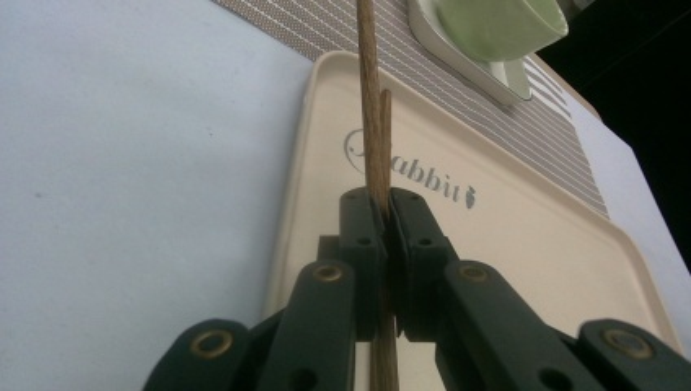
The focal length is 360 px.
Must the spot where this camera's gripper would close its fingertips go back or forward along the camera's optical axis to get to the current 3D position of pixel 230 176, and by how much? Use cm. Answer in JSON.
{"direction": "forward", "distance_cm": 2.3}

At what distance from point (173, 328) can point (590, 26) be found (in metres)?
1.551

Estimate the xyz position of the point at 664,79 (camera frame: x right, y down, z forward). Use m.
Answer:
(1.027, -0.377, 1.134)

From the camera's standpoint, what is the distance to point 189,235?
0.389 feet

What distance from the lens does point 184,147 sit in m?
0.131

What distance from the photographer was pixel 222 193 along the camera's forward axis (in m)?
0.132

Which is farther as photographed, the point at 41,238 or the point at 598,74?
the point at 598,74

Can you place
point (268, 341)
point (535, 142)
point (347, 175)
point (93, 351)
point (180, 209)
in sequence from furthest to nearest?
point (535, 142)
point (347, 175)
point (180, 209)
point (93, 351)
point (268, 341)

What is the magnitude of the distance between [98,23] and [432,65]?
22.3cm

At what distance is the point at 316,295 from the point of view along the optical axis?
64mm

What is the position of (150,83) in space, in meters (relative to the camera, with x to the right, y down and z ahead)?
(-0.075, -0.043, 0.134)

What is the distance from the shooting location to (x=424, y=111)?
22.7cm

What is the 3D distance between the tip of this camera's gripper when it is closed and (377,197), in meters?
0.013

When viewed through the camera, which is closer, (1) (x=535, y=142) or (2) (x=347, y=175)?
(2) (x=347, y=175)

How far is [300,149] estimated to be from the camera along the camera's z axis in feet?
0.494

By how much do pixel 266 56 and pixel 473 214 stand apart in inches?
5.97

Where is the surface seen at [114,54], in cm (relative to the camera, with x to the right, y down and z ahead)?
(-8.6, -5.3, 13.0)

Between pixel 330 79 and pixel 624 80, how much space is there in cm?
147.6

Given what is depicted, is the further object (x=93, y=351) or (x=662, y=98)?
(x=662, y=98)

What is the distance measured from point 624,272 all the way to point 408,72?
0.288 m

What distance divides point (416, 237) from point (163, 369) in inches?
2.11

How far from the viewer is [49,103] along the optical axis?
0.111m

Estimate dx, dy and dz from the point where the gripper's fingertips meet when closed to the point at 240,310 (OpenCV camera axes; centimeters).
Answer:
(-4.5, 3.1, 0.5)

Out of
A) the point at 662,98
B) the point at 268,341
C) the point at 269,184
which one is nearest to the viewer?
the point at 268,341

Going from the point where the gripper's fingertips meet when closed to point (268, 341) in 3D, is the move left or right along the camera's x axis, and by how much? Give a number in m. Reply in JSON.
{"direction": "left", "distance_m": 0.023}

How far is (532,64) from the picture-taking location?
0.447 m

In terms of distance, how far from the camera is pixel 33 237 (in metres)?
0.096
